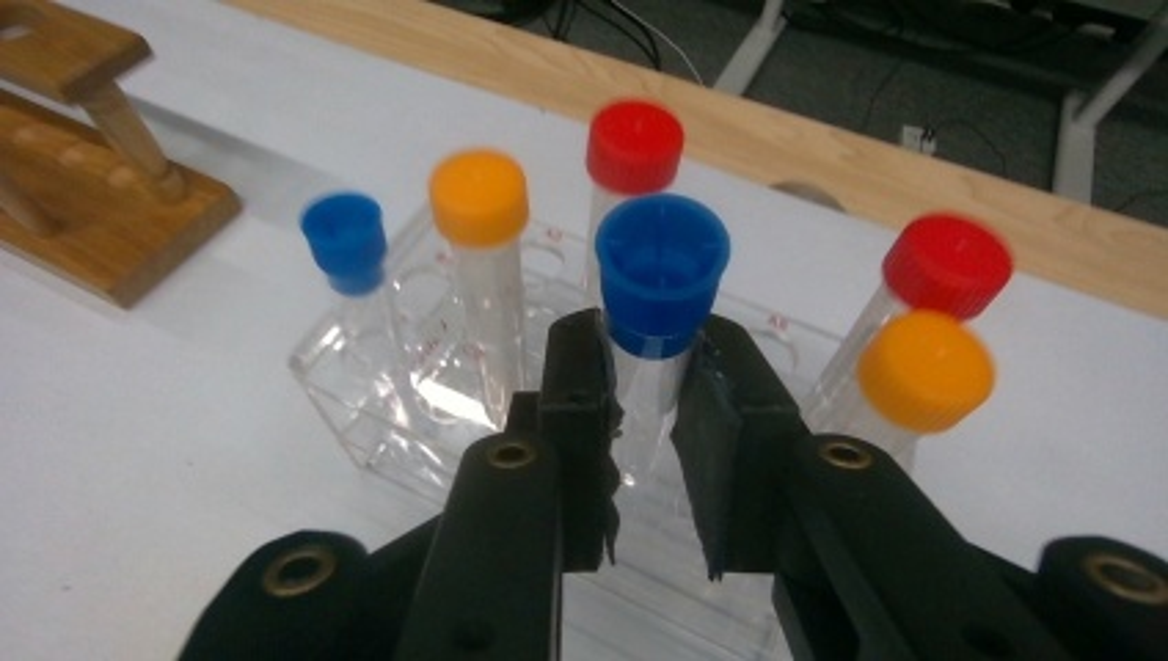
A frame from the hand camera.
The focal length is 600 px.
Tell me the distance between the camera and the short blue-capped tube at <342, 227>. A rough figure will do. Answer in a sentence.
From the look of it, the short blue-capped tube at <342, 227> is 0.12 m from the camera.
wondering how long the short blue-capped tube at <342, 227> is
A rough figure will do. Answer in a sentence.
The physical length of the short blue-capped tube at <342, 227> comes to roughly 0.02 m.
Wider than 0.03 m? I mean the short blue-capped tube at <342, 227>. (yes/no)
no
